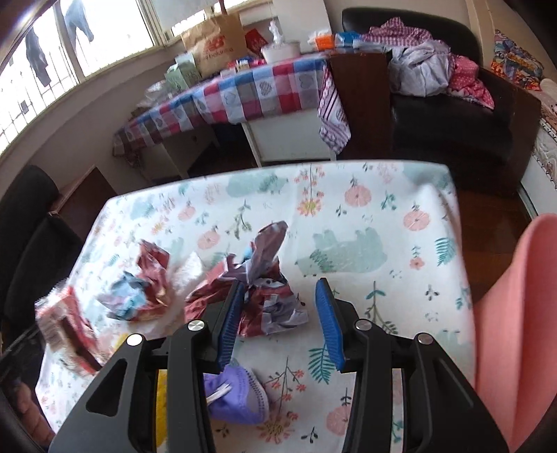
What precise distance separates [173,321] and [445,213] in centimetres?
24.1

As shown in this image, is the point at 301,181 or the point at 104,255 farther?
the point at 104,255

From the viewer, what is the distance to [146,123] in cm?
89.3

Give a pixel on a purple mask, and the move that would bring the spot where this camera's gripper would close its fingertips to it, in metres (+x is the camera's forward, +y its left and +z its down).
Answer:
(237, 396), offset (-0.041, 0.024, 0.053)

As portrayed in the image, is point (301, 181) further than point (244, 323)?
Yes

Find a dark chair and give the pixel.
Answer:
(31, 244)

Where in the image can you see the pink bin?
[519,331]

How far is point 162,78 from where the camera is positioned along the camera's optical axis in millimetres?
1210

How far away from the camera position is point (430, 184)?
0.522ft

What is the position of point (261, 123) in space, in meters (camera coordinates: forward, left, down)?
(0.837, 0.077, -0.454)

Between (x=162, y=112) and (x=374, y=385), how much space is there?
3.853 feet

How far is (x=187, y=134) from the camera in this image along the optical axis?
118.0cm

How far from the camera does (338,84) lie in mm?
566

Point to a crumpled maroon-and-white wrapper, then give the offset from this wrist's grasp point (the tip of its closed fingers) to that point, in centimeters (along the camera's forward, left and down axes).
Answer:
[268, 300], offset (-0.9, 0.8, 0.4)

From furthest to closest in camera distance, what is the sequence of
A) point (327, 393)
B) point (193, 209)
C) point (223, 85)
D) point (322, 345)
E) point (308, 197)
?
point (223, 85), point (193, 209), point (308, 197), point (322, 345), point (327, 393)

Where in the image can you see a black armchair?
[453,115]

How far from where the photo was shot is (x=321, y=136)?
75.3 cm

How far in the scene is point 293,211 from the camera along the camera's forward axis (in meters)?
0.19

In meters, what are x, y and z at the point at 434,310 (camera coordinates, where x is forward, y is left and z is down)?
(0.104, -0.099, 0.052)

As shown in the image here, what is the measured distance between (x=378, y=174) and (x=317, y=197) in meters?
0.06

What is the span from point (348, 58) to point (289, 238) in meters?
0.66

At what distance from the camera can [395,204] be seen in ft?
0.54
